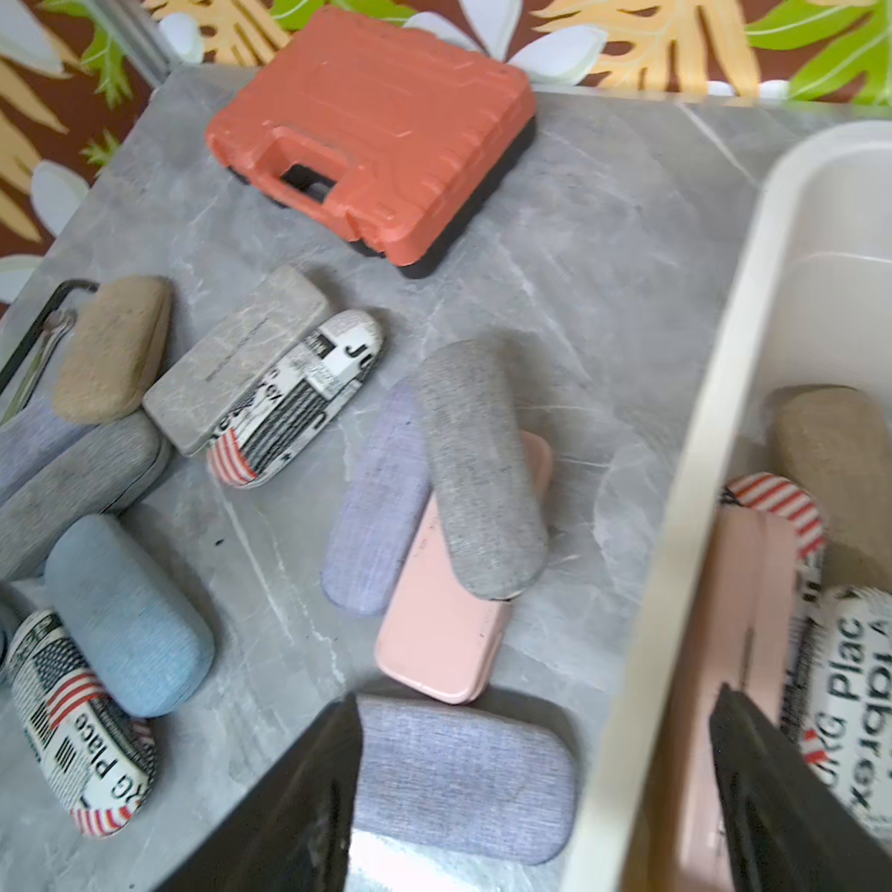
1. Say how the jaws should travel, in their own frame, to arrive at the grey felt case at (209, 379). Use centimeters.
Left: 25 cm, then down: 5 cm, then forward: 31 cm.
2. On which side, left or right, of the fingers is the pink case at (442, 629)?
Left.
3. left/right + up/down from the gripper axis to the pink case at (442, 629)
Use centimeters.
Left: 5 cm, then down: 14 cm.
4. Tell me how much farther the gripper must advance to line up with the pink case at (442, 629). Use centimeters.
16 cm.
